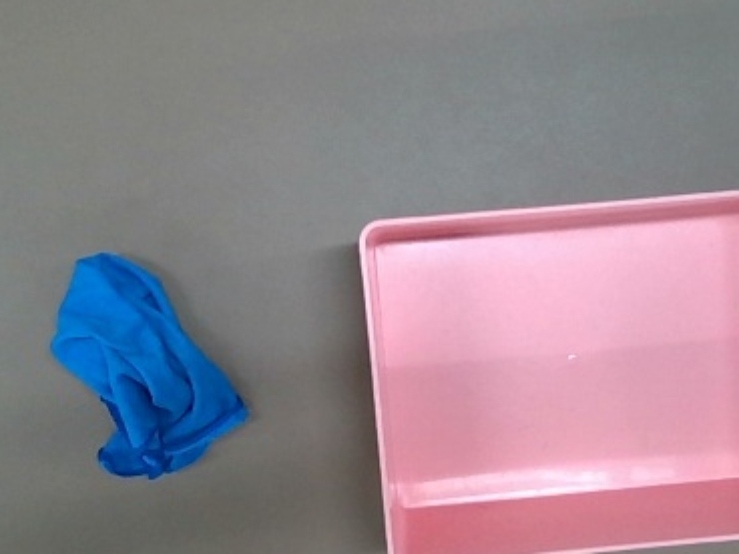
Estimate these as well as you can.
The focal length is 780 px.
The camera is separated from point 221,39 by 0.609 m.
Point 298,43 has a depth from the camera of 0.609 m.
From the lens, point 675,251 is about 0.611 m away.
